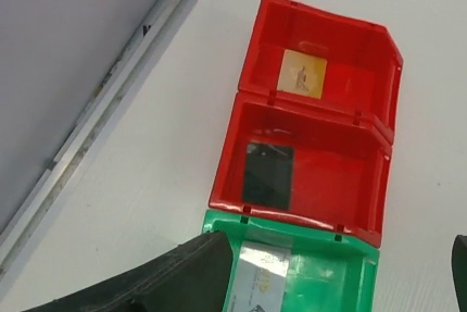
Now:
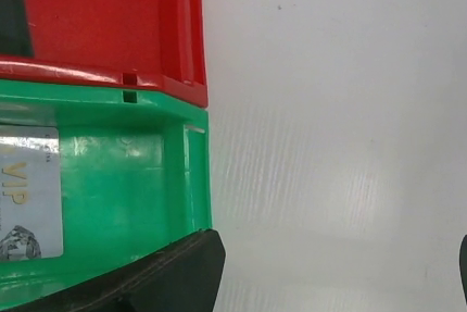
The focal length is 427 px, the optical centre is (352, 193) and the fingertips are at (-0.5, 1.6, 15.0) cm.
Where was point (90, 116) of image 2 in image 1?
[311, 246]
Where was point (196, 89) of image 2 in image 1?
[374, 236]
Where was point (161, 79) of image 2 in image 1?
[355, 228]
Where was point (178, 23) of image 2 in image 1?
[371, 195]
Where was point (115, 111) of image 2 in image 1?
[325, 244]
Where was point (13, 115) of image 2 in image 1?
[271, 240]
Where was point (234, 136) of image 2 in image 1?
[394, 269]
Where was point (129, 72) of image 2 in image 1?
[340, 223]
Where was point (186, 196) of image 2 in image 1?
[356, 305]
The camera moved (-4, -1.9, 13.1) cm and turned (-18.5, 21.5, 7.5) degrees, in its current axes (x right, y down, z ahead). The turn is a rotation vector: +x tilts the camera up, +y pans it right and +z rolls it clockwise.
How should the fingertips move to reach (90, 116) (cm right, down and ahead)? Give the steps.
In image 1: (311, 246)
Lens distortion: too large to triangulate
Depth ~ 25.6 cm
Right of the camera ~ -15.9 cm
Down from the camera ~ -4.6 cm
Offset = (right, down, depth) - fingertips = (-15.9, -4.6, 25.6) - (-0.5, 1.6, 15.0) = (-15.4, -6.2, 10.6) cm
Between the fingers? no
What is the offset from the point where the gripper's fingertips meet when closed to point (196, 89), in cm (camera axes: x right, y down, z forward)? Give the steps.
In image 1: (374, 236)
Lens distortion: small, but the parallax is too slight for a reliable depth
Depth ~ 28.5 cm
Right of the camera = (x - centre x) * depth / focal length = (196 - 352) * 28.5 / 427 = -10.4 cm
Down from the camera = (y - centre y) * depth / focal length = (89 - 193) * 28.5 / 427 = -6.9 cm
Offset = (right, down, depth) - fingertips = (-10.4, -6.9, 28.5) - (-0.5, 1.6, 15.0) = (-9.9, -8.5, 13.5) cm
Between the fingers? no
